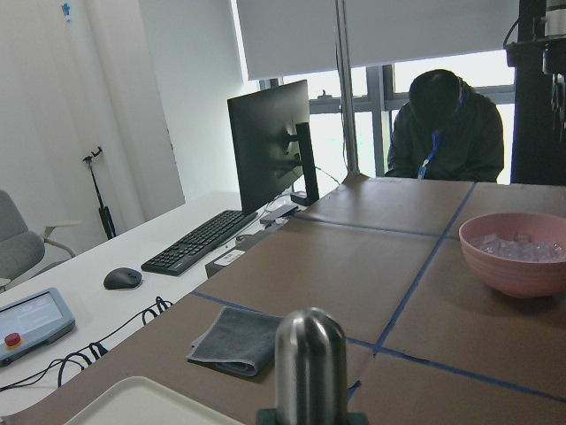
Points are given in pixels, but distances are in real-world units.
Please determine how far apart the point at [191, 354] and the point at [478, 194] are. Roughly 882 mm.
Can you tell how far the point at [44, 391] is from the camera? Roughly 773 mm.
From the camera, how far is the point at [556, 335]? Roughly 590 mm.
